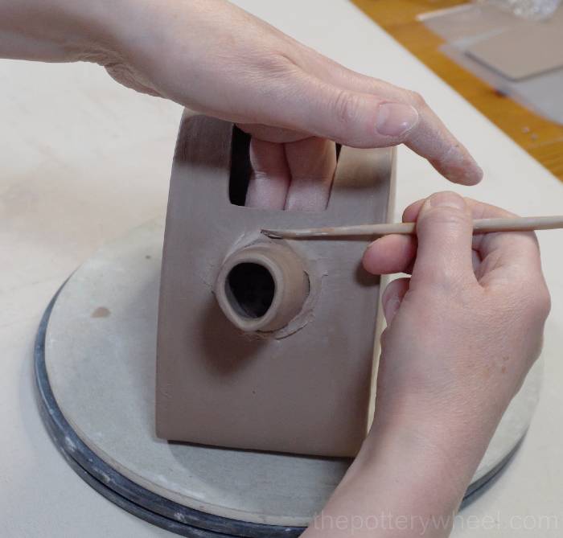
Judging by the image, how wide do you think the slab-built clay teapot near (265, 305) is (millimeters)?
119
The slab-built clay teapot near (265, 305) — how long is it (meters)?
0.175
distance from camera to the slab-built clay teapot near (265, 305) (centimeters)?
62.8
